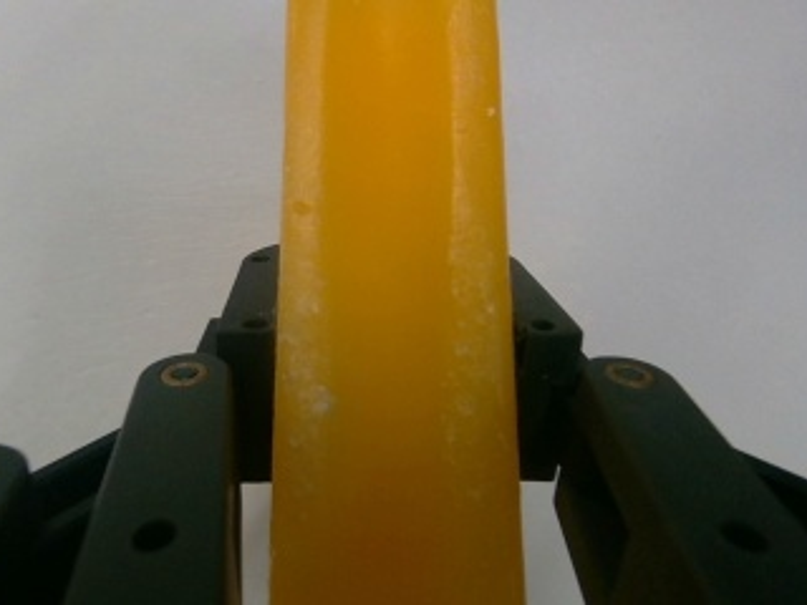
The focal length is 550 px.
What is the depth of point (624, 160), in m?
0.175
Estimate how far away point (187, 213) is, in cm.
15.9
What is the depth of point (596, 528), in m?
0.072
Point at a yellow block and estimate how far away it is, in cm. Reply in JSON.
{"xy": [397, 523], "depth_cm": 6.9}
